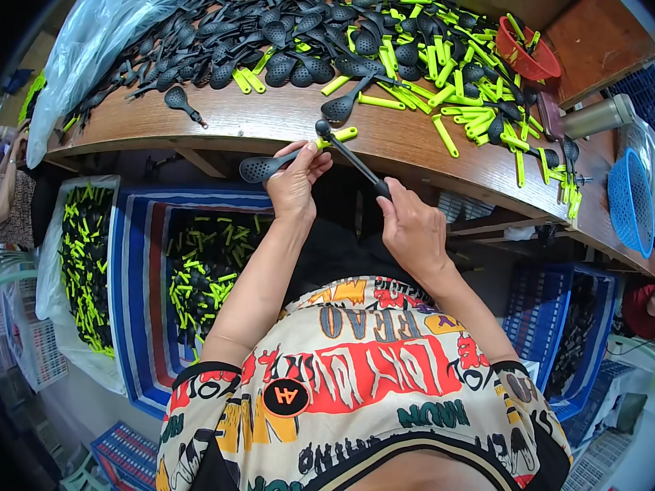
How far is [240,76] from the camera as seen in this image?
35.4 cm

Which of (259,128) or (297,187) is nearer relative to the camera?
(297,187)

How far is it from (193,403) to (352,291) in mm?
254

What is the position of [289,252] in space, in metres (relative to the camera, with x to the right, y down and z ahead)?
(-0.052, 0.010, 0.339)

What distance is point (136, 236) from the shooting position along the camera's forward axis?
2.502 ft

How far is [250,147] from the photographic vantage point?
1.235ft

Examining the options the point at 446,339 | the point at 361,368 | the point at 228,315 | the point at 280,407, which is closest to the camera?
the point at 280,407

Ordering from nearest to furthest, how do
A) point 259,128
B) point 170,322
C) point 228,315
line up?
point 228,315
point 259,128
point 170,322

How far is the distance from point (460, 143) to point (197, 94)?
47.2cm

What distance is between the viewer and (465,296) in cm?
29.9

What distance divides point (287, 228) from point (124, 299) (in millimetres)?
820

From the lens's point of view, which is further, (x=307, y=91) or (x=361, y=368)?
(x=307, y=91)

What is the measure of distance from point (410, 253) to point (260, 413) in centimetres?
23.5

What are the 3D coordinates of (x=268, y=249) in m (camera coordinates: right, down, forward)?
(-0.077, 0.005, 0.324)

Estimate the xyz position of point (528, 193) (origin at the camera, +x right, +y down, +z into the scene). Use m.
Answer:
(0.371, -0.102, 0.350)

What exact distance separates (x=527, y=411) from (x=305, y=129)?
1.520 feet

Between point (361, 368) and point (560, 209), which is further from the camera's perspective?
point (560, 209)

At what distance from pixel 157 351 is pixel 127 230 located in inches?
21.94

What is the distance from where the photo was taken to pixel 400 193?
29.6 centimetres

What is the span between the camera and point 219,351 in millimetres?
280

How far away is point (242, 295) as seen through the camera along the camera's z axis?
319 mm

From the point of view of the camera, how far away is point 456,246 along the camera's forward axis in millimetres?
1087

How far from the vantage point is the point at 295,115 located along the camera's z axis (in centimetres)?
35.4
